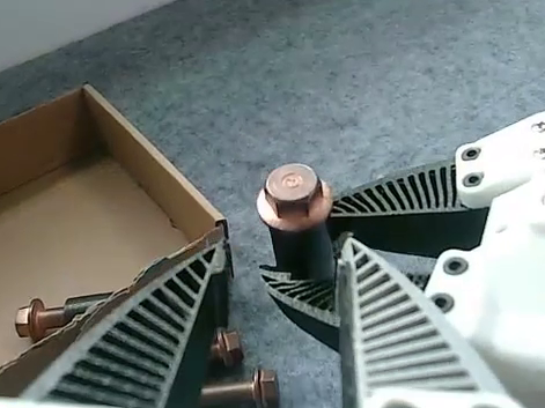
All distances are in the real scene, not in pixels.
how far away is point (295, 246) from point (372, 360) -> The distance of point (372, 360) from point (295, 246) is about 0.058 meters.
Work out how far point (273, 385) is from the camera's viewpoint. -> The scene depth at point (273, 385) is 0.228 meters.
Give me the depth of point (286, 158). -> In camera coordinates, point (286, 158) has a depth of 0.344 meters.
